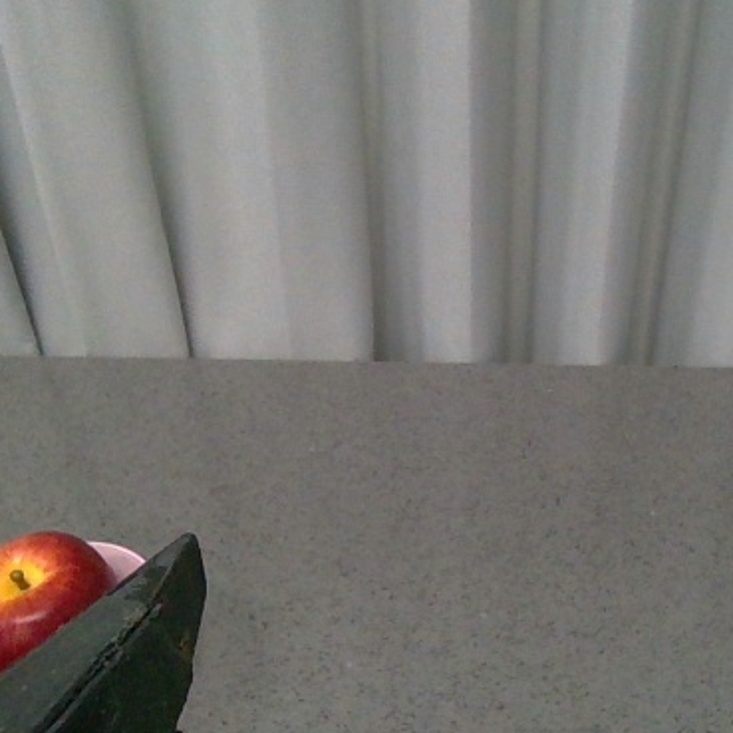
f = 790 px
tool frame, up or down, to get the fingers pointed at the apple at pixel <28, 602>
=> down
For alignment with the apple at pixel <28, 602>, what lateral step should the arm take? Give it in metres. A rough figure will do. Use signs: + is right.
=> -0.21
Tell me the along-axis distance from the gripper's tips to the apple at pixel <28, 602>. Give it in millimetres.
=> 191
